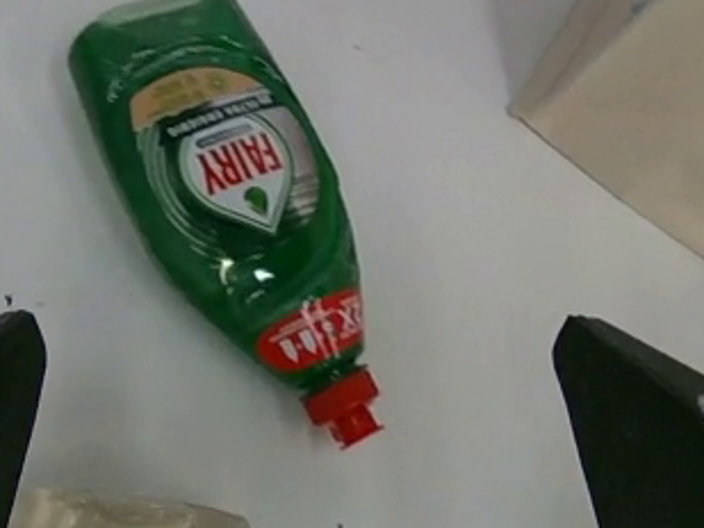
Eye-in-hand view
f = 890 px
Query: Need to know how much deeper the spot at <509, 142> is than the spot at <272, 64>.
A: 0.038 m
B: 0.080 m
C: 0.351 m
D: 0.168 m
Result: B
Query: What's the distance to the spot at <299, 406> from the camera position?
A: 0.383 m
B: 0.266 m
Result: A
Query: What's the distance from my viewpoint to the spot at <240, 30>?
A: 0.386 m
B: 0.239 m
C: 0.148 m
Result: A
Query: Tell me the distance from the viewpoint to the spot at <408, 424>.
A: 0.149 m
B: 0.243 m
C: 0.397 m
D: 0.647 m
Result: C
